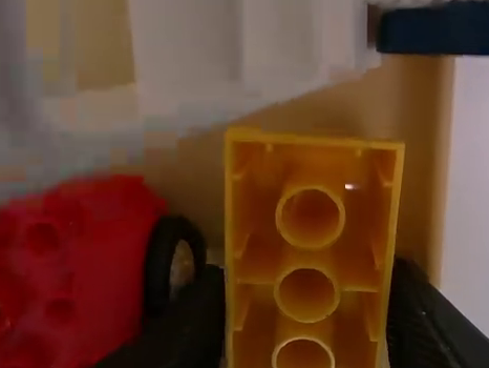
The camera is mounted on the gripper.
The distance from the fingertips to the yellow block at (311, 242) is 1 in.
